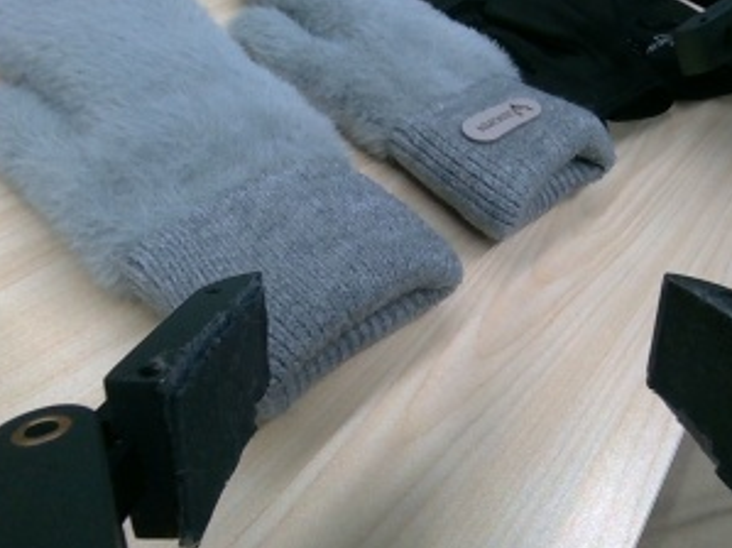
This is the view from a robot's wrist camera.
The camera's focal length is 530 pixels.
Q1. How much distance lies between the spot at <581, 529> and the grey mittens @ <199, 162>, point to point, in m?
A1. Approximately 0.159 m.

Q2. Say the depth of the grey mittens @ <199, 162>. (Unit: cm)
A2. Approximately 17.3 cm.

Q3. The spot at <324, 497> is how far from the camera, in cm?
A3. Approximately 14.4 cm.

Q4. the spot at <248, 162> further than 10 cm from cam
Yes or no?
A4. Yes.

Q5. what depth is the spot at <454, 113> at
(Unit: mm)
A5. Approximately 208 mm.

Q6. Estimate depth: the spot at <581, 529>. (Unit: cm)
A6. Approximately 14.5 cm.

